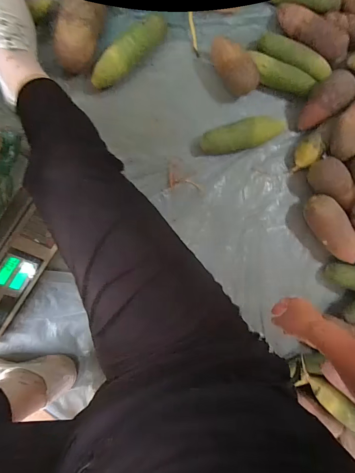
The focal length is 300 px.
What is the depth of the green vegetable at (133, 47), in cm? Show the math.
Edge pixels: (93, 84), (163, 17)
Real size: about 21.0 cm
Apparent size = sqrt((163 - 93)^2 + (84 - 17)^2) = 97 px
Depth = focal length * real size / apparent size = 300 * 21.0 / 97 = 64.9 cm
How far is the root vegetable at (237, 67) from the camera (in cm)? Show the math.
Edge pixels: (218, 37), (249, 92)
Real size: about 14.3 cm
Apparent size = sqrt((249 - 218)^2 + (92 - 37)^2) = 63 px
Depth = focal length * real size / apparent size = 300 * 14.3 / 63 = 68.1 cm
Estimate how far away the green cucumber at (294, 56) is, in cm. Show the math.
Edge pixels: (261, 36), (331, 73)
Real size: about 18.5 cm
Apparent size = sqrt((331 - 261)^2 + (73 - 36)^2) = 79 px
Depth = focal length * real size / apparent size = 300 * 18.5 / 79 = 70.3 cm
